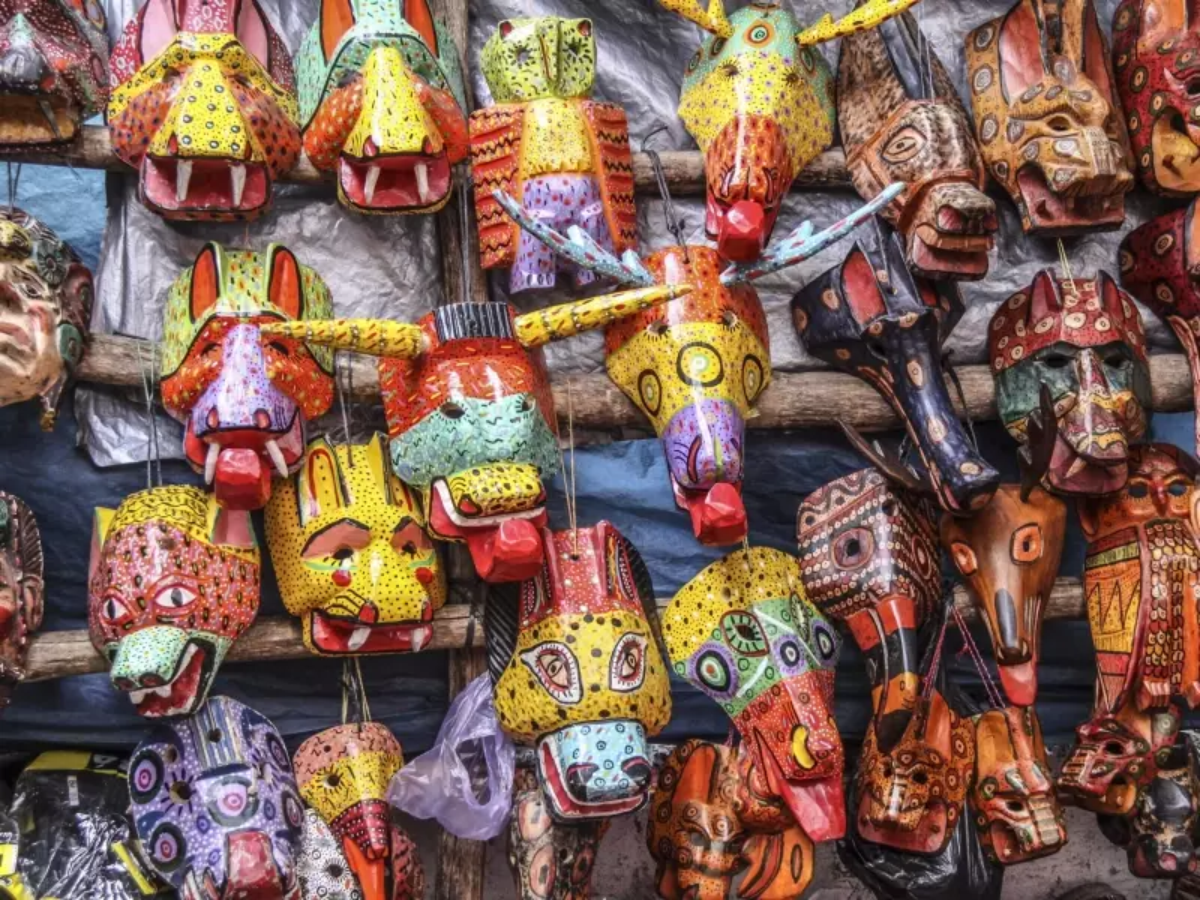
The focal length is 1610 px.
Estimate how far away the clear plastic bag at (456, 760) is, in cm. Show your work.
Edge pixels: (489, 675), (390, 804)
Physical size ≈ 24.5 cm
Size in pixels = √((489 − 390)² + (804 − 675)²) = 163 px
Distance = focal length × physical size / size in pixels = 1610 × 24.5 / 163 = 242.0 cm
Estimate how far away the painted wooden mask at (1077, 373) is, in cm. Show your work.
Edge pixels: (1069, 276), (1069, 496)
Physical size ≈ 35.3 cm
Size in pixels = 496 − 276 = 220 px
Distance = focal length × physical size / size in pixels = 1610 × 35.3 / 220 = 258.3 cm
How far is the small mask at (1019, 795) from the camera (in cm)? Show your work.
Edge pixels: (991, 709), (1032, 860)
Physical size ≈ 24.2 cm
Size in pixels = √((1032 − 991)² + (860 − 709)²) = 156 px
Distance = focal length × physical size / size in pixels = 1610 × 24.2 / 156 = 249.8 cm
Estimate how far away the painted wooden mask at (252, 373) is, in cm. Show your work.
Edge pixels: (247, 249), (240, 509)
Physical size ≈ 37.5 cm
Size in pixels = √((247 − 240)² + (509 − 249)²) = 260 px
Distance = focal length × physical size / size in pixels = 1610 × 37.5 / 260 = 232.2 cm
